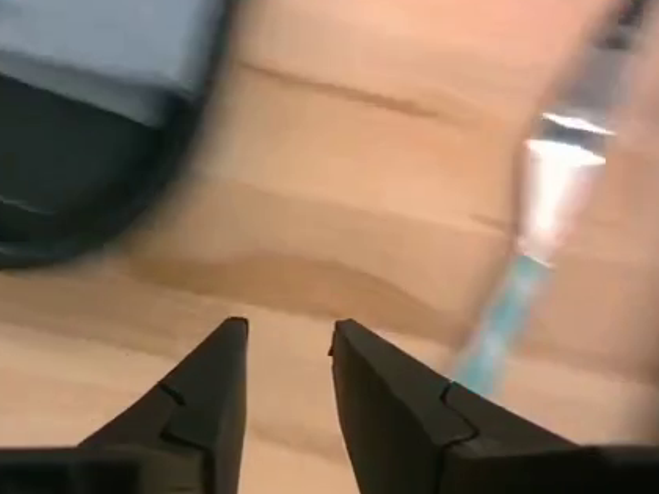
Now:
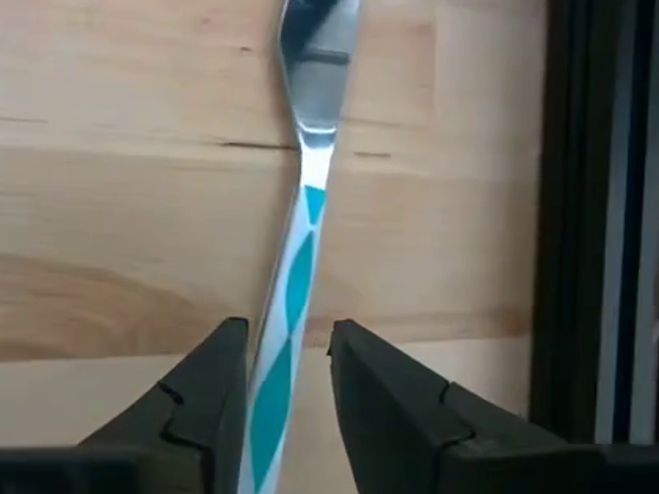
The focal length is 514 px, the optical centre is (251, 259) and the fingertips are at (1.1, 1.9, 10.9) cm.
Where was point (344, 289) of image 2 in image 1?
[542, 327]
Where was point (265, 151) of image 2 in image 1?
[504, 228]
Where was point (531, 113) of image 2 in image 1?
out of view
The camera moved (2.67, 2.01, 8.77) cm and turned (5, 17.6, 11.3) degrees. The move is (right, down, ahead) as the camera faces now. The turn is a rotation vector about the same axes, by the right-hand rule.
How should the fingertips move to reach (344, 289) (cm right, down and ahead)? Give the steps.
Match in image 1: (542, 327)
Lens distortion: small
Corrected for the turn = (542, 327) rotated by (-5, -17.6, -11.3) degrees = (373, 325)
Parallax in y = 325 - 289 = 36 px
Pixels from centre = 325 - 259 = 66 px
Depth = (focal length × move down - pixels from centre × move ahead) / parallax = (514 × 2.01 - 66 × 8.77) / 36 = (1033.14 - 578.82) / 36 = 454.32 / 36 = 12.6 cm
Right of the camera = (x - centre x) × depth / focal length = (344 - 251) × 12.6 / 514 = 2.3 cm
Down from the camera = (y - centre y) × depth / focal length = (289 - 259) × 12.6 / 514 = 0.7 cm
From the fingertips = (right, down, depth) - fingertips = (2.3, 0.7, 12.6) - (1.1, 1.9, 10.9) = (1.2, -1.2, 1.7) cm
Is that point where the fingertips would close? no
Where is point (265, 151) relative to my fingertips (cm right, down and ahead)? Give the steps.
Match in image 1: (504, 228)
Lens distortion: small
Corrected for the turn = (504, 228) rotated by (-5, -17.6, -11.3) degrees = (324, 244)
Parallax in y = 244 - 151 = 93 px
Pixels from centre = 244 - 259 = -15 px
Depth = (focal length × move down - pixels from centre × move ahead) / parallax = (514 × 2.01 - (-15) × 8.77) / 93 = (1033.14 - (-131.55)) / 93 = 1164.69 / 93 = 12.5 cm
Right of the camera = (x - centre x) × depth / focal length = (265 - 251) × 12.5 / 514 = 0.3 cm
Down from the camera = (y - centre y) × depth / focal length = (151 - 259) × 12.5 / 514 = -2.6 cm
From the fingertips = (right, down, depth) - fingertips = (0.3, -2.6, 12.5) - (1.1, 1.9, 10.9) = (-0.8, -4.5, 1.6) cm
Is that point where the fingertips would close? no
